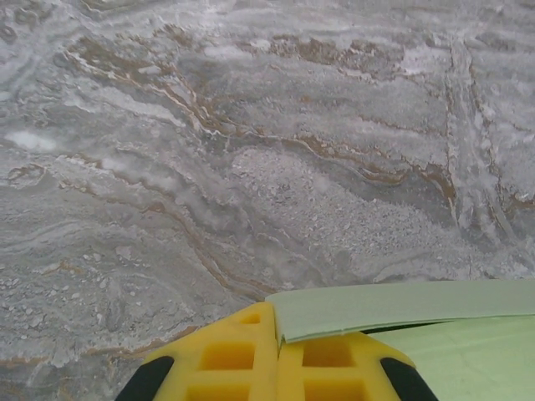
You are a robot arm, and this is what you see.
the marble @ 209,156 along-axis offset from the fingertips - 15.4 cm
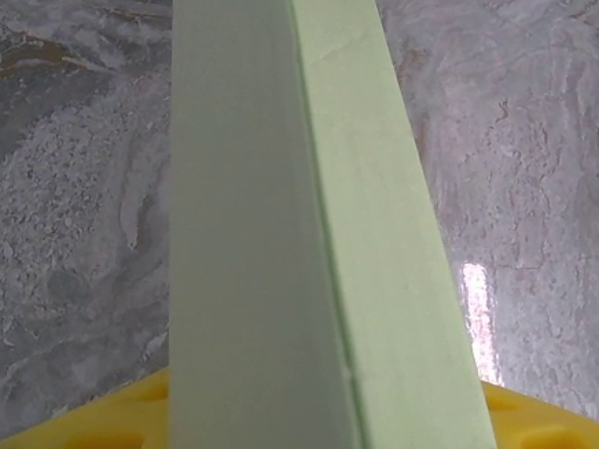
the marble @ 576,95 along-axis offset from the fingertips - 19.1 cm
